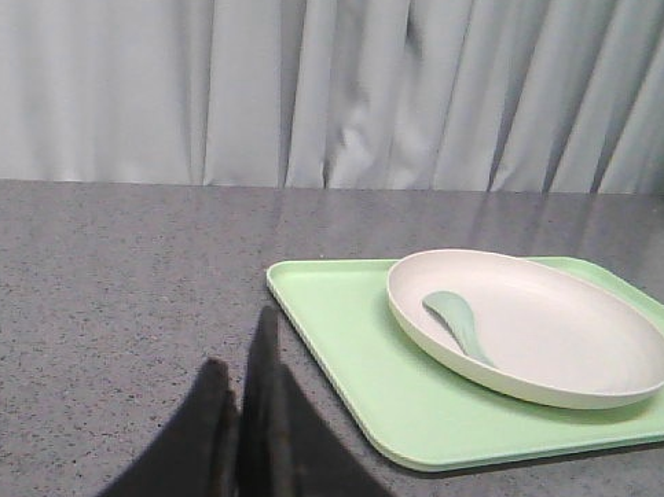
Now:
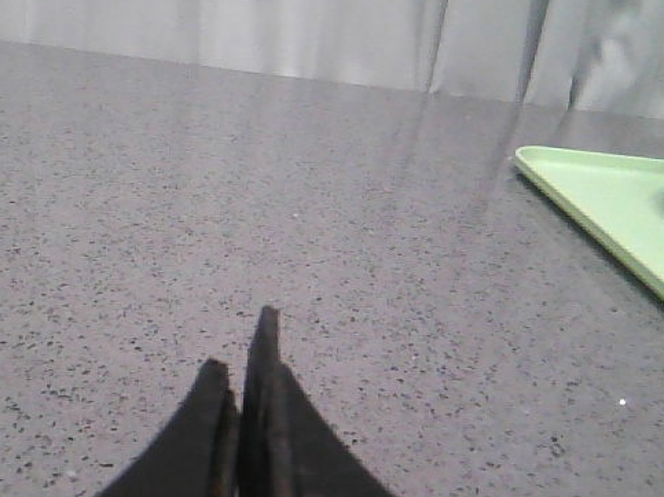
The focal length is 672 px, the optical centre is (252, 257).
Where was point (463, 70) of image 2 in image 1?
[230, 164]
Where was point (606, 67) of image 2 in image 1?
[350, 152]
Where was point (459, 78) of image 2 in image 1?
[228, 171]
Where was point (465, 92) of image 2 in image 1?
[234, 182]
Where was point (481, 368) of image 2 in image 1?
out of view
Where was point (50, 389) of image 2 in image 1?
out of view
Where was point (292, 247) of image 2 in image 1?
[57, 439]
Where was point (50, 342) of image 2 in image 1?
out of view
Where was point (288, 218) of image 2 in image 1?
[55, 398]
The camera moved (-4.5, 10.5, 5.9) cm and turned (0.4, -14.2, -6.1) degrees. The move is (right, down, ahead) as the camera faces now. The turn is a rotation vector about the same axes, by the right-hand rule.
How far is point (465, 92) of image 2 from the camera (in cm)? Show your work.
Same point in image 1: (234, 182)
Lens distortion: small
Without the rotation = (234, 182) rotated by (-0.4, 14.2, 6.1) degrees = (411, 192)
Parallax in y = 192 - 92 = 100 px
Pixels from centre = 192 - 257 = -65 px
Depth = (focal length * move down - pixels from centre * move ahead) / parallax = (672 * 10.5 - (-65) * 5.9) / 100 = (7056 - (-383.5)) / 100 = 7439.5 / 100 = 74.4 cm
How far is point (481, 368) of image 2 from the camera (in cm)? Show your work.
Same point in image 1: out of view, so can't triangulate
Estimated depth ≈ 27.0 cm
